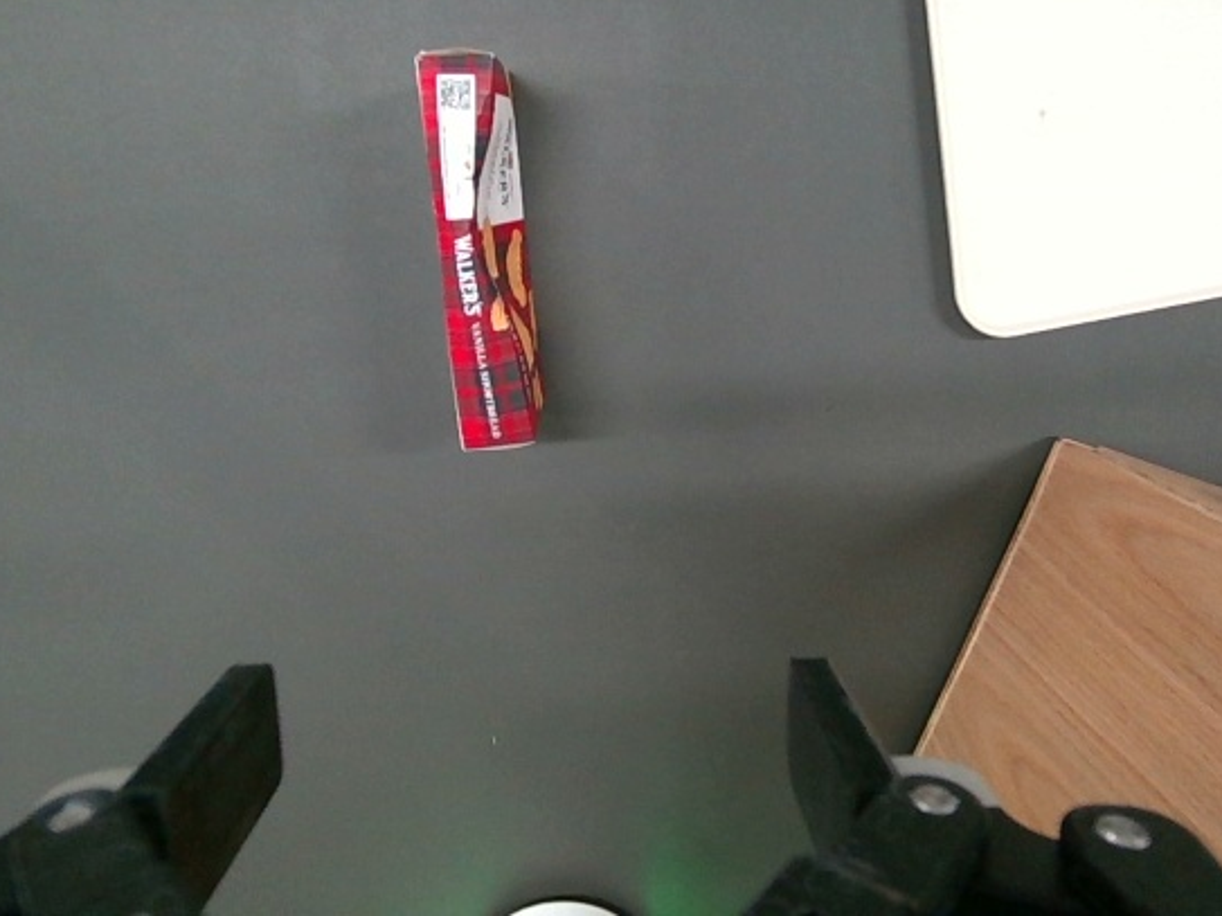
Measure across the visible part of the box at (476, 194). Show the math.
Real size ≈ 20.5 cm
Edge pixels: (460, 50), (506, 446)
Size in the image = √((506 - 460)² + (446 - 50)²) = 399 px
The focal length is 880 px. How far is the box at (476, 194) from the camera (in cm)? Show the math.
Depth = focal length × real size / size in the image = 880 × 20.5 / 399 = 45.2 cm
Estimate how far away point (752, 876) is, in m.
0.67
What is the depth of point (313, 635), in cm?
62.1
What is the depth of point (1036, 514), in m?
0.58
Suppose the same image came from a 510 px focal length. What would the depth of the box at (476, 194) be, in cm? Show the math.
Depth = focal length × real size / size in the image = 510 × 20.5 / 399 = 26.2 cm
